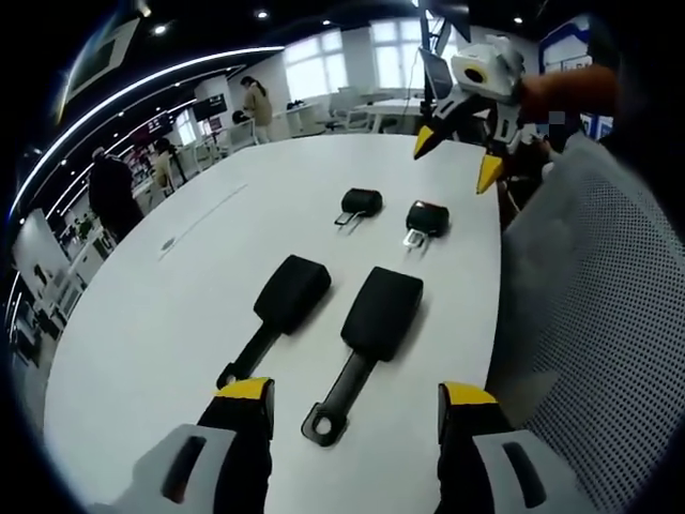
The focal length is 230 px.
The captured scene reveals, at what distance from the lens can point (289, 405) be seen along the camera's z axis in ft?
0.54

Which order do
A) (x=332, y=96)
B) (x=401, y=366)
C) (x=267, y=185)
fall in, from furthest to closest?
(x=332, y=96), (x=267, y=185), (x=401, y=366)

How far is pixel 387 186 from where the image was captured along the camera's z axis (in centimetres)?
38.6

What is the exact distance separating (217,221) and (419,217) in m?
0.38

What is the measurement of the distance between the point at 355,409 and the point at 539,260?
0.24 m

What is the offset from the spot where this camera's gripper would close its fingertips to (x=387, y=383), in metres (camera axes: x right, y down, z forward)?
(0.026, 0.033, 0.054)

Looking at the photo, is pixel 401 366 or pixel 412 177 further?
pixel 412 177

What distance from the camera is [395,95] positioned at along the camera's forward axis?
307.3 centimetres

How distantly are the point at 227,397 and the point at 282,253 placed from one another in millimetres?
237

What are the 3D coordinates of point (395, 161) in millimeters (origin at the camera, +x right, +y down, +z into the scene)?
(99, -256, 475)

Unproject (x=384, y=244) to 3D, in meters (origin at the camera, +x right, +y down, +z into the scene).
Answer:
(0.040, -0.034, 0.280)

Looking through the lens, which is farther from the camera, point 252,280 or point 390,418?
point 252,280

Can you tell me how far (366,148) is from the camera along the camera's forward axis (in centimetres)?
57.6

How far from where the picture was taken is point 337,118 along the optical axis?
10.917ft

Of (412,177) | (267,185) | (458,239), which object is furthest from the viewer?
(267,185)

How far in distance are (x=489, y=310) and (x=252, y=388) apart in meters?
0.21

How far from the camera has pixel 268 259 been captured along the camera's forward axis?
11.47 inches

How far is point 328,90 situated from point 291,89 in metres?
0.84

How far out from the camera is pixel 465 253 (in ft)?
0.83

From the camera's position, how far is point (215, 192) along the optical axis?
528 mm

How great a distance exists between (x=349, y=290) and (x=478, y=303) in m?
0.14

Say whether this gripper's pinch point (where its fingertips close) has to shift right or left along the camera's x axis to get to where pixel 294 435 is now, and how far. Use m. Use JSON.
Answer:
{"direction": "left", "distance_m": 0.050}

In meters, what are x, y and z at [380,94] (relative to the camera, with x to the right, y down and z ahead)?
(0.498, -3.145, 3.123)

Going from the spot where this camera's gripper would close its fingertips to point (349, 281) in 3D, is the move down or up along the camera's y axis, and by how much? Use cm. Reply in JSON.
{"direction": "up", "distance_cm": 4.9}

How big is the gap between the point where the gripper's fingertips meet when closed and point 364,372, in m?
0.06

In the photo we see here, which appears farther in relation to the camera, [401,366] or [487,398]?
[401,366]

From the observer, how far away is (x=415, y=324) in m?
0.20
